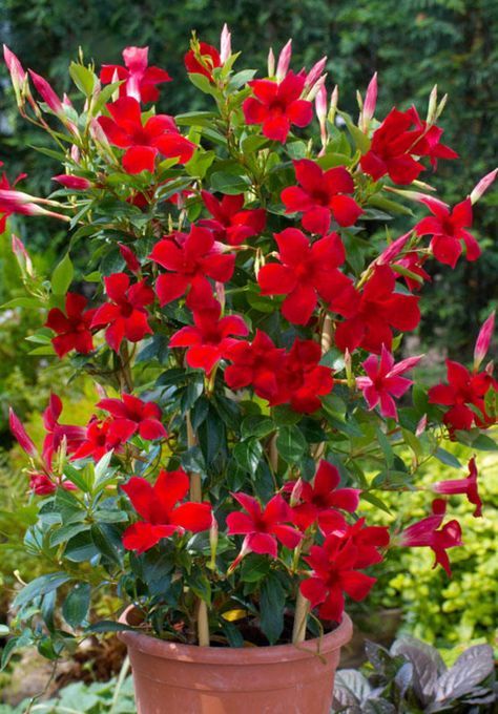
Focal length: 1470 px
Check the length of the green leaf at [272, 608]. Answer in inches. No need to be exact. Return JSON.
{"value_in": 3}
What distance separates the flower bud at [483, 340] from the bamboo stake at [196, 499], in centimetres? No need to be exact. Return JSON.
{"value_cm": 36}
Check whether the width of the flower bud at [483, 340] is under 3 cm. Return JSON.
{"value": true}
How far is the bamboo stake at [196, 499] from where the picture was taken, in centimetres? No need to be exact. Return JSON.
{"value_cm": 163}
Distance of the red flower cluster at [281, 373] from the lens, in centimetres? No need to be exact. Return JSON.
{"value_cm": 148}
